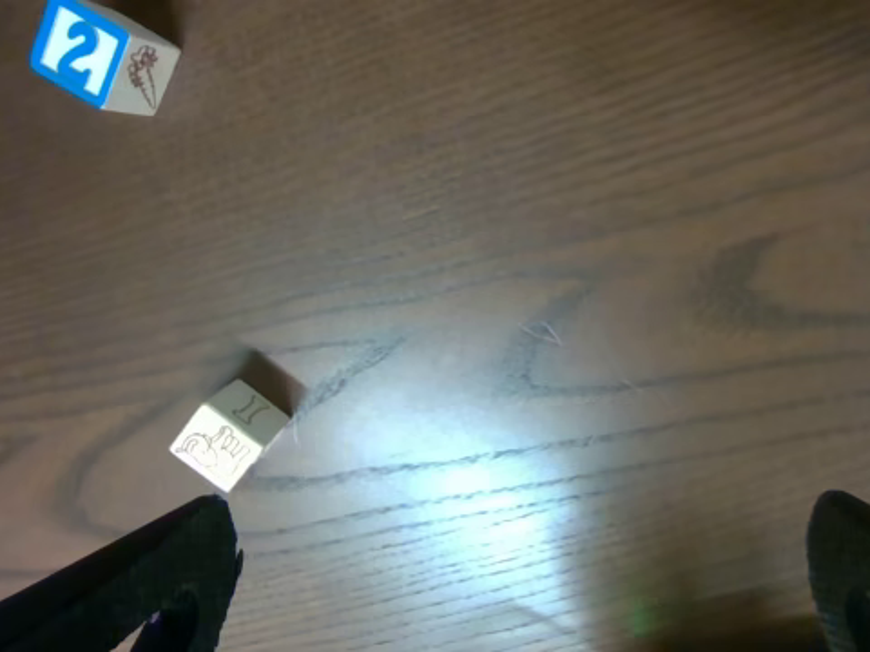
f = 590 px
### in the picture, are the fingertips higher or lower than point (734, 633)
higher

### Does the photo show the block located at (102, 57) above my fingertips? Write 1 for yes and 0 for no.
1

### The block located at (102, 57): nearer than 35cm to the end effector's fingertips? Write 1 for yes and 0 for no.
1

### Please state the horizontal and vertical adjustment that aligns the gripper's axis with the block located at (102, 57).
14.6cm to the left, 7.2cm up

